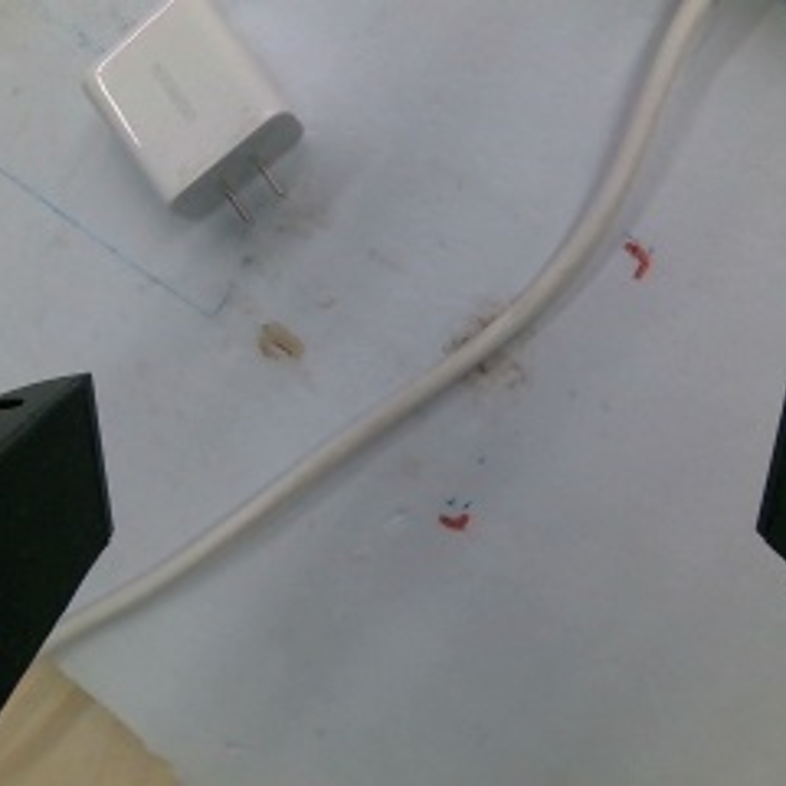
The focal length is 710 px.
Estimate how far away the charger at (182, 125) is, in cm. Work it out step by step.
Actual size ≈ 4.4 cm
Edge pixels: (137, 158), (259, 71)
Size in the image = sqrt((259 - 137)^2 + (158 - 71)^2) = 150 px
Depth = focal length * actual size / size in the image = 710 * 4.4 / 150 = 20.8 cm
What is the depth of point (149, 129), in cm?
20.8
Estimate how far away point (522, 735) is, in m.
0.224
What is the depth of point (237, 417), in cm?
23.5
